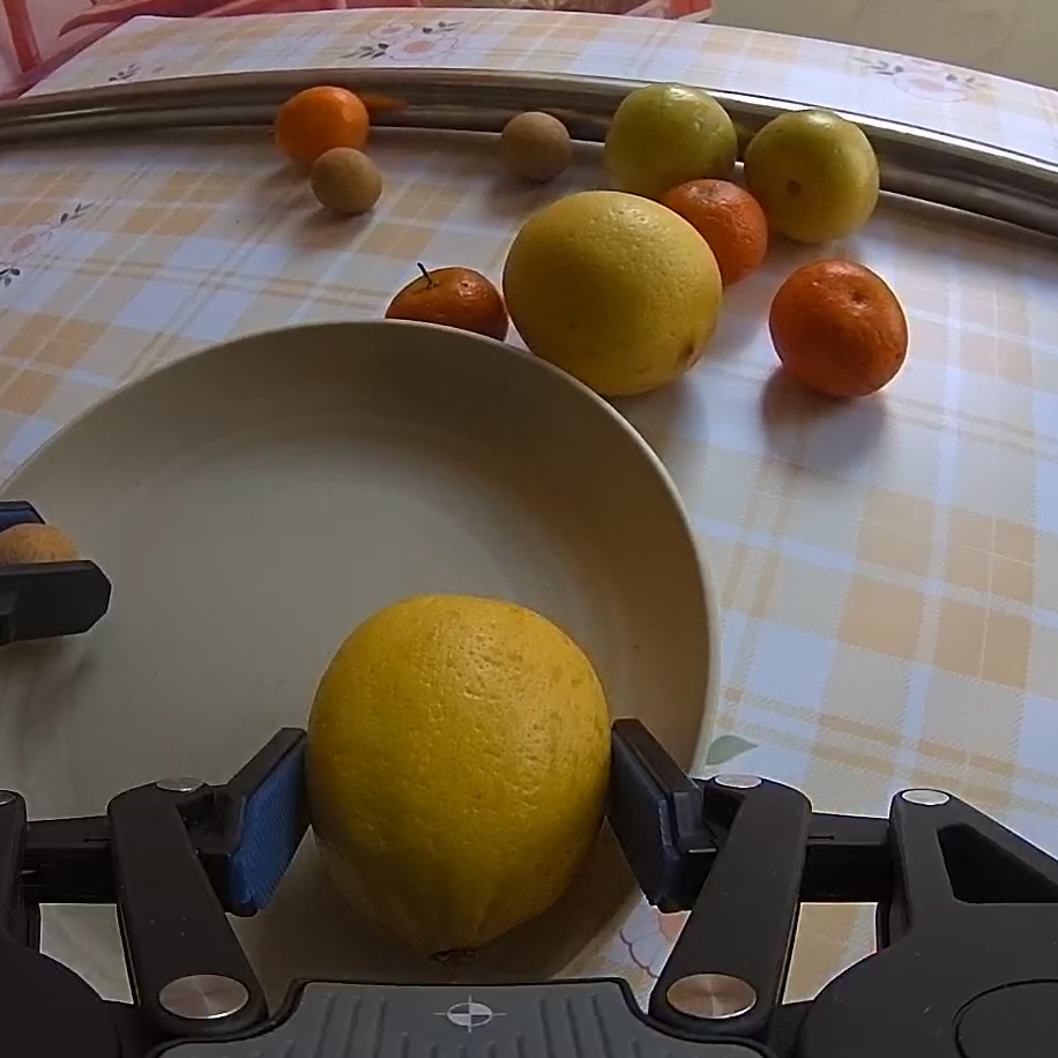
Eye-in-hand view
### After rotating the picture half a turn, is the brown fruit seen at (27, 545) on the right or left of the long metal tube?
right

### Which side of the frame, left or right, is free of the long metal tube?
left

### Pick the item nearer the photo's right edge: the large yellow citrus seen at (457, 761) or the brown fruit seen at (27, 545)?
the large yellow citrus

